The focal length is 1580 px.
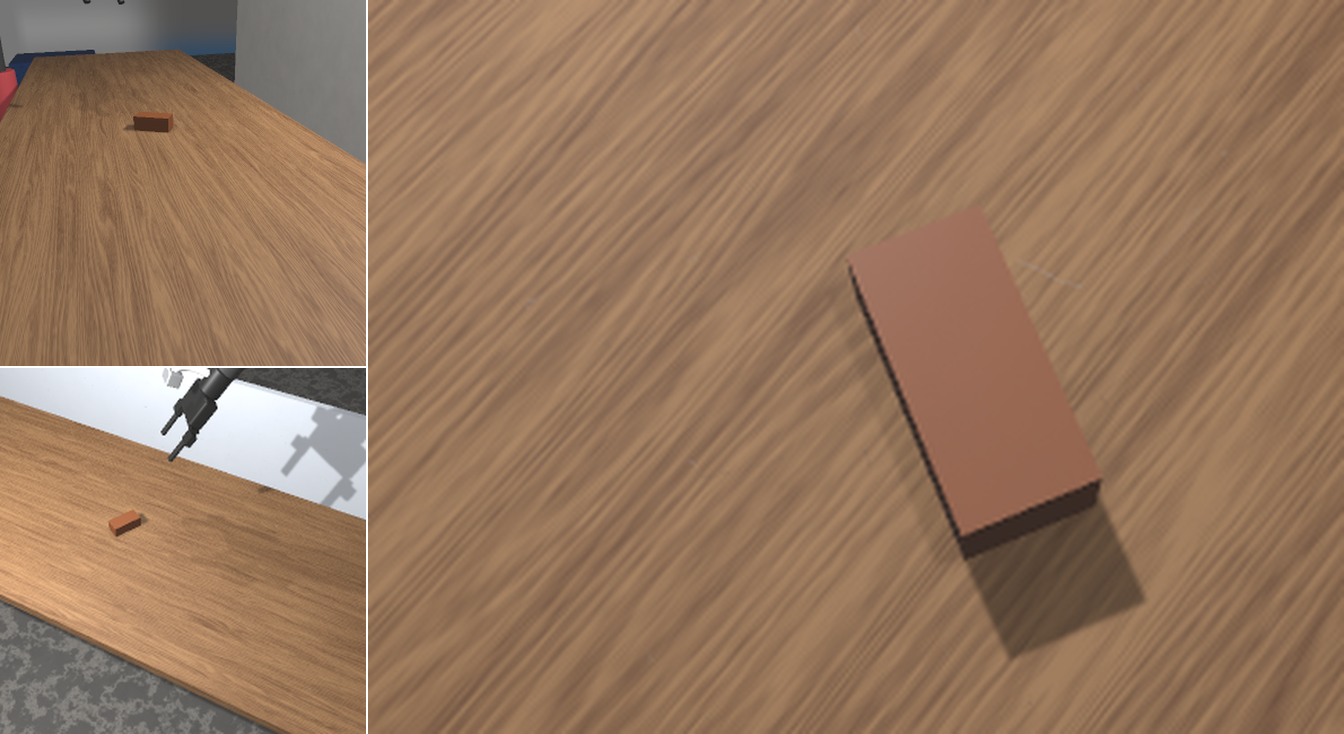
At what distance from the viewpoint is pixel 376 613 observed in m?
0.35

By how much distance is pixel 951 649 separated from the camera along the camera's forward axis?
1.099 feet

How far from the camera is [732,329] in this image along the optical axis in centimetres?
36.1

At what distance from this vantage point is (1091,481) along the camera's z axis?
12.47 inches

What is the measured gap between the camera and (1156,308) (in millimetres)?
354

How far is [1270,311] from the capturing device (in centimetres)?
35.1

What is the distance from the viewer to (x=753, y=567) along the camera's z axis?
13.55 inches

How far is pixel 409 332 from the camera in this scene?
367 mm

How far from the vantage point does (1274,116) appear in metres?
0.37
